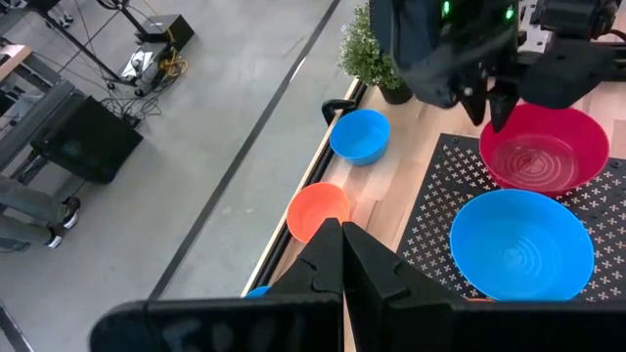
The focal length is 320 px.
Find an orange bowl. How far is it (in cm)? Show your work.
Location: (320, 201)
Edges: (287, 225), (345, 193)
Size in pixels = sqrt((345 - 287)^2 + (225 - 193)^2) = 66 px
Real size: about 12.0 cm
Distance from the camera = focal length * real size / size in pixels = 320 * 12.0 / 66 = 58.2 cm
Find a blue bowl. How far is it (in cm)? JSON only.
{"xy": [520, 241], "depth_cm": 33.3}
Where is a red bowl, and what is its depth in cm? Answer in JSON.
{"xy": [544, 155], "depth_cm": 37.9}
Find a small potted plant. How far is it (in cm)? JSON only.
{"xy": [366, 64], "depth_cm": 56.0}
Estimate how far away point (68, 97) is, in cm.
222.7
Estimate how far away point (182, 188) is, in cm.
205.9
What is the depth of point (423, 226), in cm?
39.6
